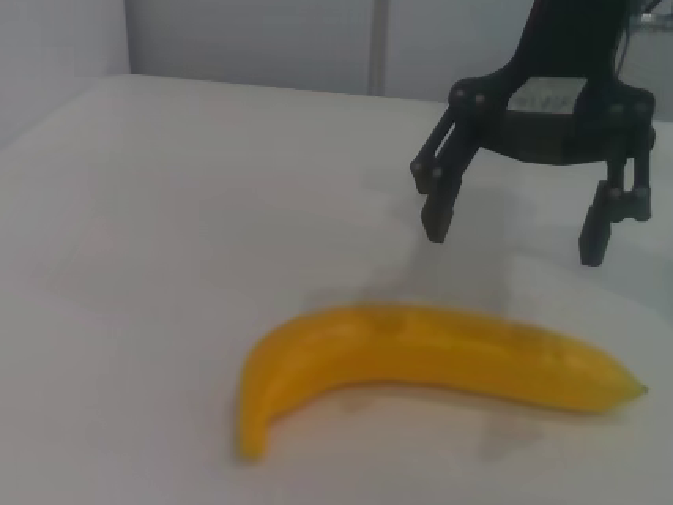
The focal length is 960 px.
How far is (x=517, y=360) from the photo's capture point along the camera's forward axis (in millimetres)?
441

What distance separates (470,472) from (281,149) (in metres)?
0.374

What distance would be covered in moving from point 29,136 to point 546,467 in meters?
0.497

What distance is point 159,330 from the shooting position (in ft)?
1.635

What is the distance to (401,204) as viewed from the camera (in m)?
0.643

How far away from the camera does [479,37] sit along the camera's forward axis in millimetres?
826

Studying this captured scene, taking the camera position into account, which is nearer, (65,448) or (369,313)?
(65,448)

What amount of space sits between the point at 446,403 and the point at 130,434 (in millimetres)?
146

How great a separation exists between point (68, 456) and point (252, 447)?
80 millimetres

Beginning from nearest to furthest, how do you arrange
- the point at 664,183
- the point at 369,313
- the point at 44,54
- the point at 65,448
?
the point at 65,448 < the point at 369,313 < the point at 664,183 < the point at 44,54

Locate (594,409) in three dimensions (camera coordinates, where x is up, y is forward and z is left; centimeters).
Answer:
(-7.1, 44.2, -11.7)

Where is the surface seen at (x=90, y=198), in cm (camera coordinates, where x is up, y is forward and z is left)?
(3.7, 64.2, 16.6)

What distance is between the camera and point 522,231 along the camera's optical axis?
612 millimetres

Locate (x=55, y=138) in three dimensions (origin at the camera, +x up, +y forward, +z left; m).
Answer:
(0.089, 0.738, 0.217)

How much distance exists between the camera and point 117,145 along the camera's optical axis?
0.727 meters

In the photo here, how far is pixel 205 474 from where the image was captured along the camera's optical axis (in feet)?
1.314

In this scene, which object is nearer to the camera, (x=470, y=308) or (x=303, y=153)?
(x=470, y=308)

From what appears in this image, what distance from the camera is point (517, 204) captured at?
64.8cm

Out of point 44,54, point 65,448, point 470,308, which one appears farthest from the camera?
point 44,54

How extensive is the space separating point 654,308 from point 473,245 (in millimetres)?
112

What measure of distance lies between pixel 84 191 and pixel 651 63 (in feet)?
1.618

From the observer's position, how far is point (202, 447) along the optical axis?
0.416 meters

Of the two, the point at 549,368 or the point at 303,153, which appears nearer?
the point at 549,368
